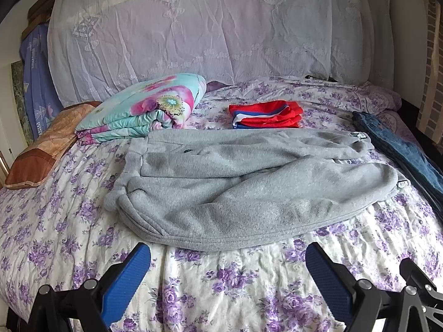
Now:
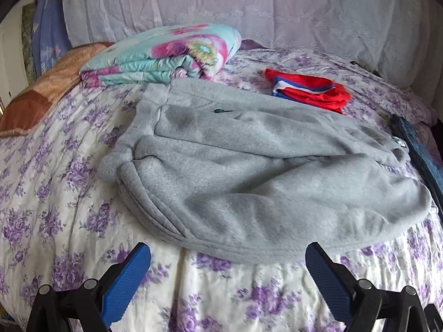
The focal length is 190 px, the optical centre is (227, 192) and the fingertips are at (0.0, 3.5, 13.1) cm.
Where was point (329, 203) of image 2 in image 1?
[272, 200]
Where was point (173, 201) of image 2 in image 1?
[154, 215]
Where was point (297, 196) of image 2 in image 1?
[243, 199]
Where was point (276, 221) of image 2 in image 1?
[225, 218]
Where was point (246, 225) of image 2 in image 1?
[205, 224]
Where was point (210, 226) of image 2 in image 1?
[178, 227]
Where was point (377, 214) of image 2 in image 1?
[324, 200]
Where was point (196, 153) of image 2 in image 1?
[171, 184]
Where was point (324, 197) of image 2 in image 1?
[269, 197]
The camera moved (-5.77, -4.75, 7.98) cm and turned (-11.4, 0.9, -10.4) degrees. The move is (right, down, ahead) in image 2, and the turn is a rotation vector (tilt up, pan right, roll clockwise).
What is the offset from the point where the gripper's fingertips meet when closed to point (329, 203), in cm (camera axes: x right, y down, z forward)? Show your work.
Same point in image 1: (272, 200)
Lens distortion: too large to triangulate
Estimated depth ≈ 20.9 cm
Right of the camera ≈ 12.5 cm
Down from the camera ≈ 1.4 cm
Offset = (right, down, depth) - fingertips = (12.5, 1.4, 20.9) - (0.0, 3.5, 13.1) = (12.5, -2.1, 7.8) cm
If I closed now, would that point be between the fingertips? no
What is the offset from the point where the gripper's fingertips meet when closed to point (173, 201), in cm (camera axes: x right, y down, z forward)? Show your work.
Same point in image 1: (154, 215)
Lens distortion: small
Corrected for the turn = (154, 215) rotated by (11.4, -0.9, 10.4) degrees = (151, 163)
Parallax in y = 163 - 201 = -38 px
Pixels from centre = 163 - 192 = -29 px
Depth = (focal length × move down - pixels from centre × move ahead) / parallax = (190 × (-4.75) - (-29) × 7.98) / (-38) = (-902.5 - (-231.42)) / (-38) = -671.08 / (-38) = 17.7 cm
Right of the camera ≈ -5.2 cm
Down from the camera ≈ 0.8 cm
Offset = (right, down, depth) - fingertips = (-5.2, 0.8, 17.7) - (0.0, 3.5, 13.1) = (-5.2, -2.7, 4.6) cm
If I closed now, would that point be between the fingertips? no
